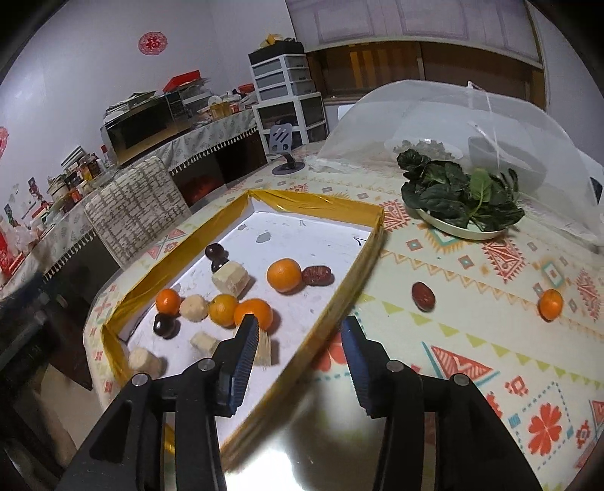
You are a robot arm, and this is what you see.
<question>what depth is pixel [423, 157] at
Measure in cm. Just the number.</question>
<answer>28.5</answer>
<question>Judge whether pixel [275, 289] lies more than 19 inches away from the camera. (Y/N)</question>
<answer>N</answer>
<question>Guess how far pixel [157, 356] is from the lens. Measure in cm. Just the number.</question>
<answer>20.7</answer>
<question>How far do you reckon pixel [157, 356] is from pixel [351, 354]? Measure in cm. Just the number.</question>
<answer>22.1</answer>
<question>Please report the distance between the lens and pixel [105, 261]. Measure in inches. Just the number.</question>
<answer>48.1</answer>
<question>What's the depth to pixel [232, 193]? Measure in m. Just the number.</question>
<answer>0.483</answer>
